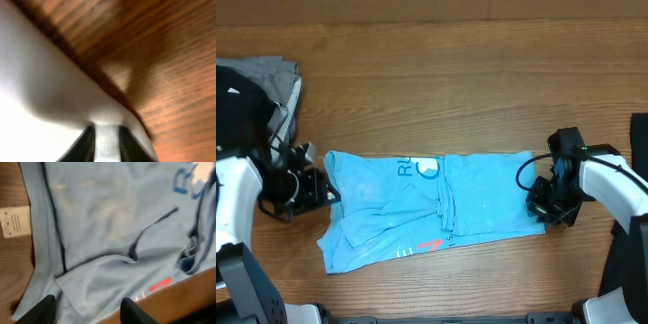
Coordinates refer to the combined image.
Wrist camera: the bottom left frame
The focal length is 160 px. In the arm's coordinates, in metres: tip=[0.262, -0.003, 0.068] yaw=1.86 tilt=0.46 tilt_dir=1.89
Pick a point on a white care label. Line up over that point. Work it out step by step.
White care label: pixel (14, 222)
Going straight down, the gripper lands at: (54, 251)
Gap right in the image ≈ -0.031 m
Gap up in the image ≈ 0.034 m
Image right, in the arm's axes = (cos(yaw), sin(yaw)) = (cos(1.86), sin(1.86)) = (-0.285, 0.958)
Image up, in the arm's axes = (-sin(yaw), cos(yaw)) = (-0.958, -0.285)
Move = gap right * image right + gap up * image up = -0.031 * (-0.285, 0.958) + 0.034 * (-0.958, -0.285) = (-0.024, -0.039) m
Goal = tip + move = (0.262, -0.003) + (-0.024, -0.039) = (0.238, -0.042) m
Length of the move = sqrt((-0.024)^2 + (-0.039)^2) = 0.046 m
Lined up before moving (within 0.02 m)? 0.046 >= 0.02, so no
